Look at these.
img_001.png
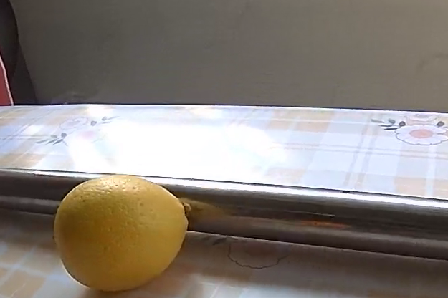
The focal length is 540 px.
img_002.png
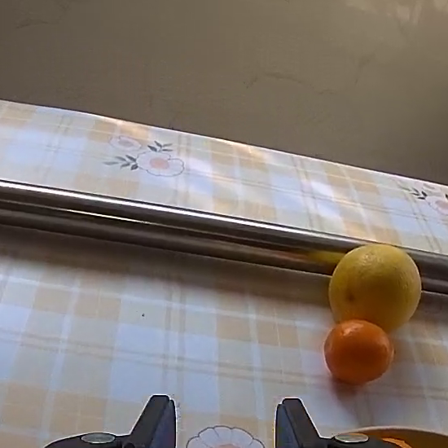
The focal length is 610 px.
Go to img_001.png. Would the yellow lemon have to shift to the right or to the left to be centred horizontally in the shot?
Right
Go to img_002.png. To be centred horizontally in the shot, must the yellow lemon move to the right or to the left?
Left
